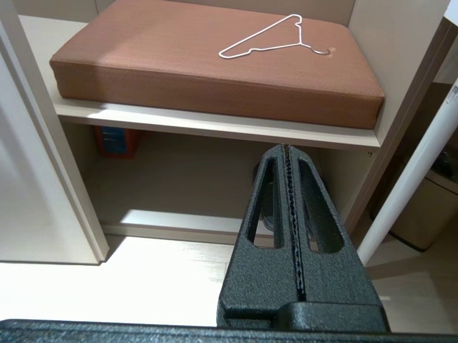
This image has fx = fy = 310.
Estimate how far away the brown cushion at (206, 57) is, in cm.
66.0
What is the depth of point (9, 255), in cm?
77.4
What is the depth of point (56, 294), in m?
0.75
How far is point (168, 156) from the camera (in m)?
1.05
